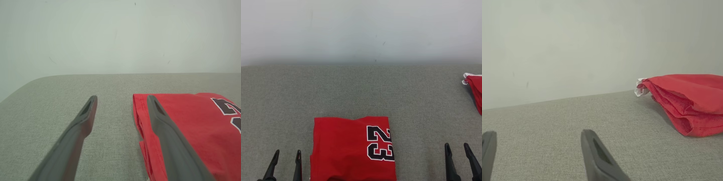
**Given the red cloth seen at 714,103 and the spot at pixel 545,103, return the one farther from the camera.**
The spot at pixel 545,103 is farther.

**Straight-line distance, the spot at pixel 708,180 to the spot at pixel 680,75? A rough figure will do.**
roughly 20 cm

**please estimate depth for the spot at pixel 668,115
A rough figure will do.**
I'd say 34 cm.

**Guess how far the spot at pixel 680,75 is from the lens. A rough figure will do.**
Maybe 41 cm.

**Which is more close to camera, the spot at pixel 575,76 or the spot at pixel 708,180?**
The spot at pixel 708,180 is nearer the lens.

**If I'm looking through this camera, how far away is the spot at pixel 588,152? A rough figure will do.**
That's 10 cm.

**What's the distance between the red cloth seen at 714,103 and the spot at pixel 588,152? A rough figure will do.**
roughly 27 cm

